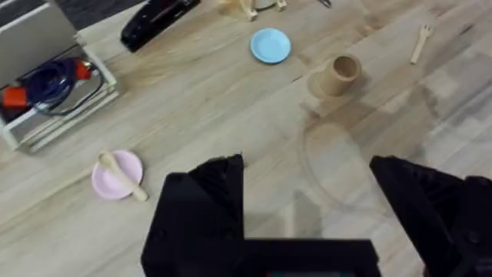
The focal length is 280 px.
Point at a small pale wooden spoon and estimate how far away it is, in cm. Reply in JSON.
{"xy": [108, 161], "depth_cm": 45.8}
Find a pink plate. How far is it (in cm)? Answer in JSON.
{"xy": [110, 188], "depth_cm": 45.1}
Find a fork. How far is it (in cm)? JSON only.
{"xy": [426, 29], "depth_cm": 59.7}
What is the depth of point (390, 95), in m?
0.55
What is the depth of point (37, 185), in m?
0.45
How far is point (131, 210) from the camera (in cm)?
44.8
